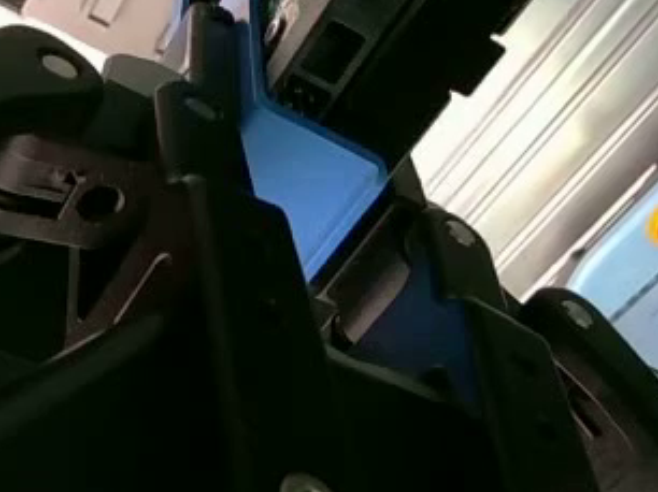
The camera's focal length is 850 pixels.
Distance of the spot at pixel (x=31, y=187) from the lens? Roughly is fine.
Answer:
4 inches
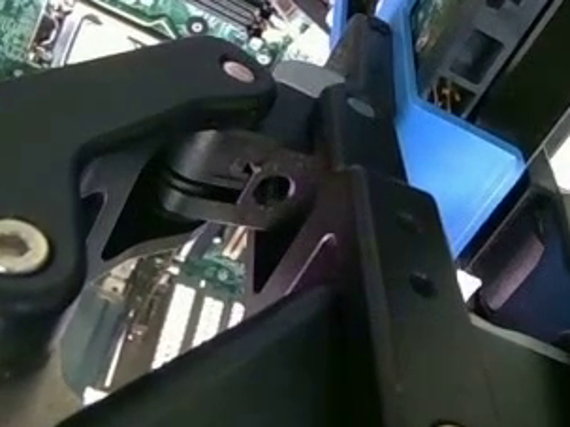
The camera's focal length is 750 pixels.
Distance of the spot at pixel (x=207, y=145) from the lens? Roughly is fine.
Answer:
4 inches
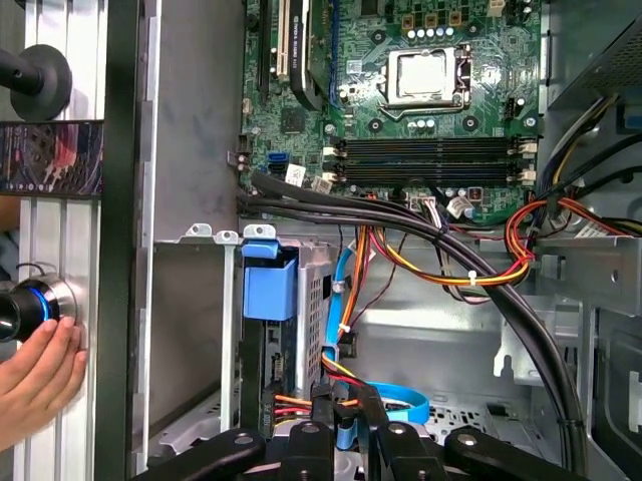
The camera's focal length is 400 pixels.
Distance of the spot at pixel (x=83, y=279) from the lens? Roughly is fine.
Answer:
16 inches
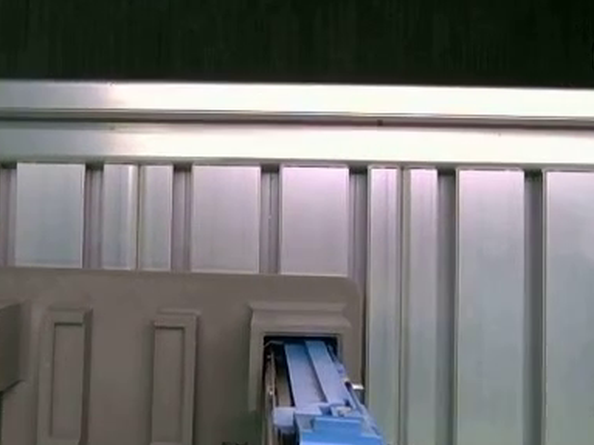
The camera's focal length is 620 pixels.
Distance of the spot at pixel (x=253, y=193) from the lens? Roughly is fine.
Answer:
11 inches
